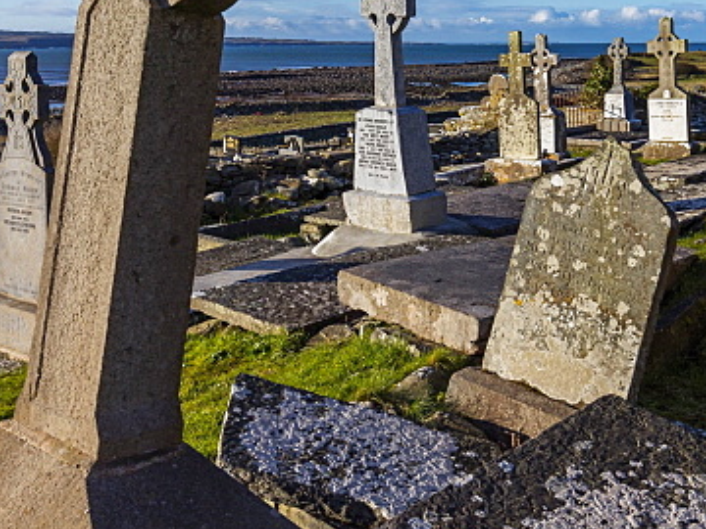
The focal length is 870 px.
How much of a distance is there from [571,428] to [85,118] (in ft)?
6.62

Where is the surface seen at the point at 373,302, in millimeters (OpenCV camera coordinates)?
(182, 234, 6118)

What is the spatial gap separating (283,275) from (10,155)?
2939 millimetres

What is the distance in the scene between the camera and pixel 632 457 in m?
2.91

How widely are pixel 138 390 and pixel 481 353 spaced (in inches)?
138

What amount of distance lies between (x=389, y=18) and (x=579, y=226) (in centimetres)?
584

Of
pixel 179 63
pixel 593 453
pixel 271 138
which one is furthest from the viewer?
pixel 271 138

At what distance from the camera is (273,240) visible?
11059 mm

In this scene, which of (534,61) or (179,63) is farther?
(534,61)

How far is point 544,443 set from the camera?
3.07 meters

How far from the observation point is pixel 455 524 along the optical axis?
2704 mm

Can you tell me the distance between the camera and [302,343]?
640cm

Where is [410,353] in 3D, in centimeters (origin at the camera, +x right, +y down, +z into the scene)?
(40, 53, 555)

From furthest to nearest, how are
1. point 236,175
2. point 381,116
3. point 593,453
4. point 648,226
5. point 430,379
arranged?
point 236,175
point 381,116
point 430,379
point 648,226
point 593,453

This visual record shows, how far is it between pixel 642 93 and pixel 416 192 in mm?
24883

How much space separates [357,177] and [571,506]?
7194 mm

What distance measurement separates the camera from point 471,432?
4.01 metres

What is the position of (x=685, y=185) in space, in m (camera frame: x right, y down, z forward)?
(3.60, -0.83, 8.91)

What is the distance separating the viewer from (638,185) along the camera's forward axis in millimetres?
3972

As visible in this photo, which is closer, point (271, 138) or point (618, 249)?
point (618, 249)

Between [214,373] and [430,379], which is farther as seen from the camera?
[214,373]

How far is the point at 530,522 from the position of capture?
2.68 meters

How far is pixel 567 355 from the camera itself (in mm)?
4264
